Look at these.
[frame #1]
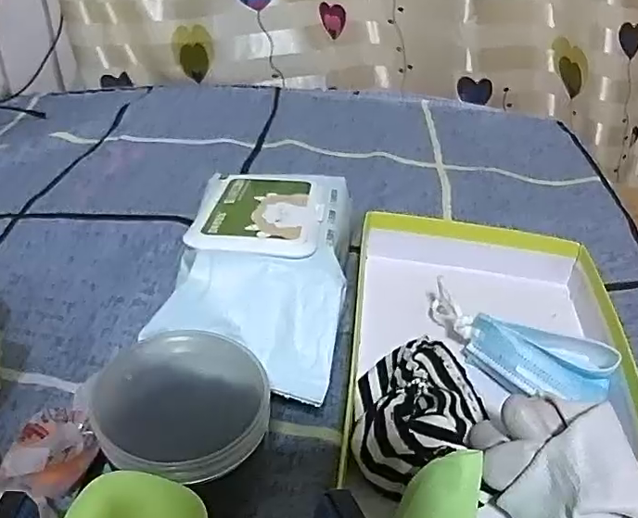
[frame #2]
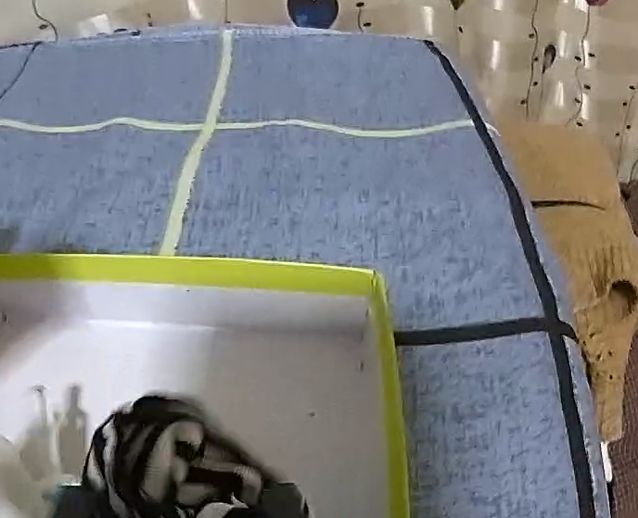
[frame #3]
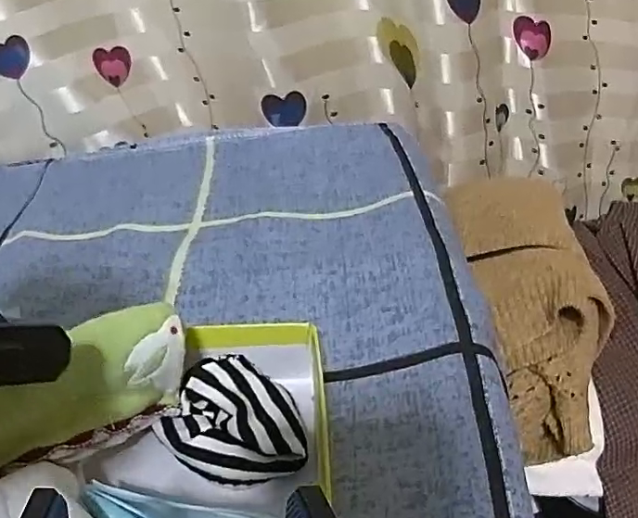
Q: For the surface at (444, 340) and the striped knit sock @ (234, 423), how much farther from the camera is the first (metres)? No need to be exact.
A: 0.05 meters
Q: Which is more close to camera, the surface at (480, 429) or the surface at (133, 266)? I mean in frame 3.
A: the surface at (480, 429)
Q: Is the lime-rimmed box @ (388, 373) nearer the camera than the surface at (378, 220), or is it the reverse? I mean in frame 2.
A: the lime-rimmed box @ (388, 373)
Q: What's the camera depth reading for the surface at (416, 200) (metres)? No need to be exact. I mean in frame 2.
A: 0.28 meters
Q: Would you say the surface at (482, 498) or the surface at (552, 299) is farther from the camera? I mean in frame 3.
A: the surface at (552, 299)
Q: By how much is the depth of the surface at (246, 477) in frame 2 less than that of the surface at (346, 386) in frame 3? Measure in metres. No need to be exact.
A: 0.16 meters
